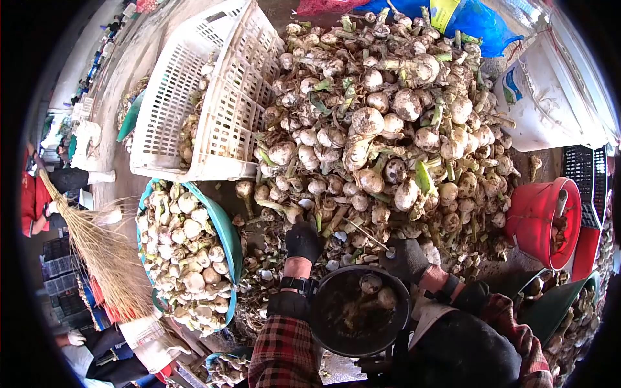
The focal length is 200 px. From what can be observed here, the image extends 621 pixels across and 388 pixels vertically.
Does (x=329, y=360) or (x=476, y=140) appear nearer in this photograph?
(x=476, y=140)

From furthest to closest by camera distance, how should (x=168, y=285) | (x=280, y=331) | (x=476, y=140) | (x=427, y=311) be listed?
(x=168, y=285) → (x=476, y=140) → (x=427, y=311) → (x=280, y=331)

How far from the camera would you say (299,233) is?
0.44 meters

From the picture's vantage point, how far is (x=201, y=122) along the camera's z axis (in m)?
0.31

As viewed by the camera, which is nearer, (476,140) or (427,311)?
(427,311)

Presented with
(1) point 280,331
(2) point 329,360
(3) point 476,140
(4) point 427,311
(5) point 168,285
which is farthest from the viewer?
(2) point 329,360

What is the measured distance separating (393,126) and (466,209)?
0.28 meters

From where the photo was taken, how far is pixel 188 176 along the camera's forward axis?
320 millimetres

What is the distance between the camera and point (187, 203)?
0.45 m

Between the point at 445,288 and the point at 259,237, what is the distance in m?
0.53

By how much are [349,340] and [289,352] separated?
320mm

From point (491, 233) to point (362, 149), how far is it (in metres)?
0.53

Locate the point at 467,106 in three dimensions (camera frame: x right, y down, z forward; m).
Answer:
(0.274, -0.179, 0.276)

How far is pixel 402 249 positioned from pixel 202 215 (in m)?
0.48

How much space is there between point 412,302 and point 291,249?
13.20 inches

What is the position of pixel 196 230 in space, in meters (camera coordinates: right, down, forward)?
(-0.342, 0.080, 0.448)

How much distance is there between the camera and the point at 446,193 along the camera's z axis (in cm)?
36.5

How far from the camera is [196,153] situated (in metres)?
0.31

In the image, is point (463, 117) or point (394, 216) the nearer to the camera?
point (463, 117)

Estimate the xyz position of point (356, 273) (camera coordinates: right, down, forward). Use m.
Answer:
(0.090, 0.205, 0.528)

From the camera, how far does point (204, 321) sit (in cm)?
41.8

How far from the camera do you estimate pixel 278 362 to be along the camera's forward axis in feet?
0.74

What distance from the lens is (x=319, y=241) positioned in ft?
1.51
